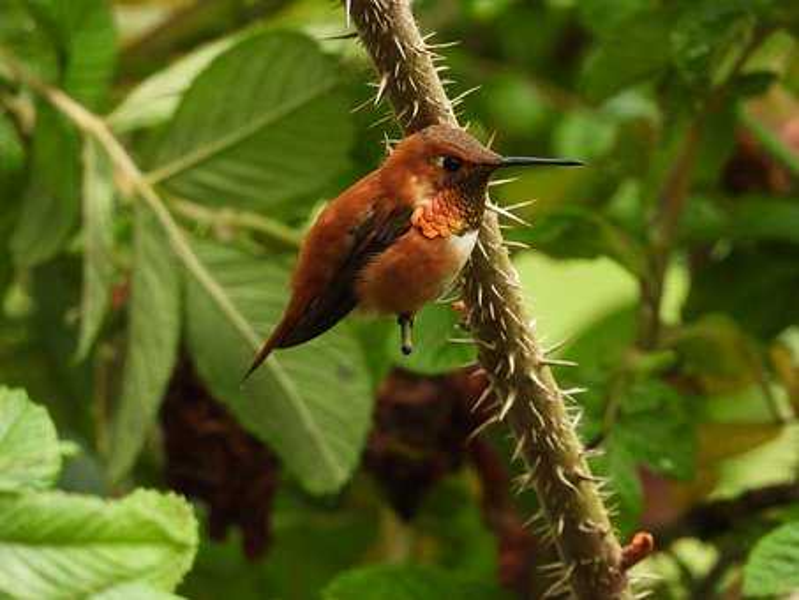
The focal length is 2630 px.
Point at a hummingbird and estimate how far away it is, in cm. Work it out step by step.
Position in the image: (394, 235)
Opposite edges: (246, 376), (492, 150)
Span in the image = √((492 - 246)² + (376 - 150)²) = 334 px
Actual span ≈ 5.8 cm
Depth = focal length · actual span / span in the image = 2630 · 5.8 / 334 = 45.7 cm
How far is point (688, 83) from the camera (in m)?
0.672
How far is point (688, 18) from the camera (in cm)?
65.7
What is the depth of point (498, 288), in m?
0.460
